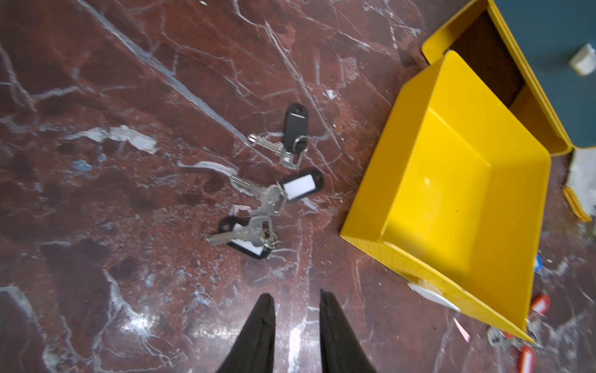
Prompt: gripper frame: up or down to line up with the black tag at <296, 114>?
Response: To aim directly at the black tag at <296, 114>, the end effector must shift, in its own frame, up.

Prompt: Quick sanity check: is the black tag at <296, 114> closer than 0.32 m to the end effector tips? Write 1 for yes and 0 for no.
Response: 1

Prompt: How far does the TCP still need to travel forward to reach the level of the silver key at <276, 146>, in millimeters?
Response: Around 129 mm to go.

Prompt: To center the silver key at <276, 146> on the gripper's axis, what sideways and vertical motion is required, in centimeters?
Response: You'd move 1.9 cm to the left and 2.9 cm up.

